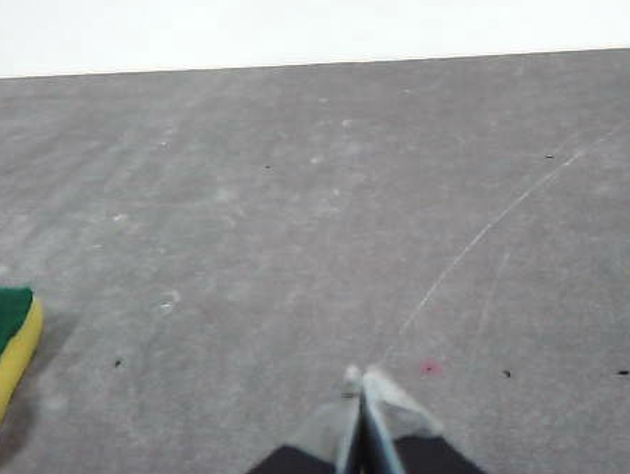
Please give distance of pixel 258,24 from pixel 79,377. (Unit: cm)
54.0 cm.

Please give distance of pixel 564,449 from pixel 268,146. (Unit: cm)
38.0 cm.

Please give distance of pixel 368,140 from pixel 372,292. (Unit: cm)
22.3 cm.

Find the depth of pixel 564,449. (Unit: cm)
25.1 cm.

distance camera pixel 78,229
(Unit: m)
0.463 m.

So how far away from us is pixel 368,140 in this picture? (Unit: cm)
54.9 cm.

